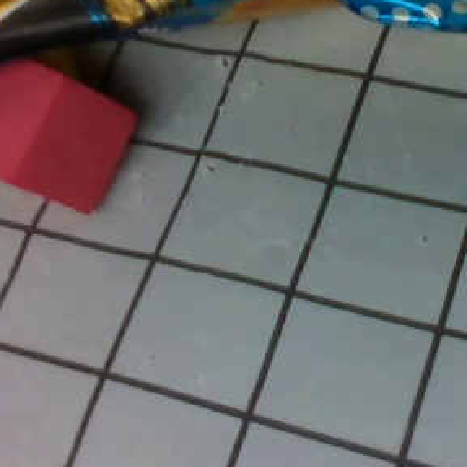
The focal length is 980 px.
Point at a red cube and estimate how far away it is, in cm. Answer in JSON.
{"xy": [39, 130], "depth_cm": 28.9}
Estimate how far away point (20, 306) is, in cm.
31.3
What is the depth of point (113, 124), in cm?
31.0
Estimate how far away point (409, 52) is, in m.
0.326
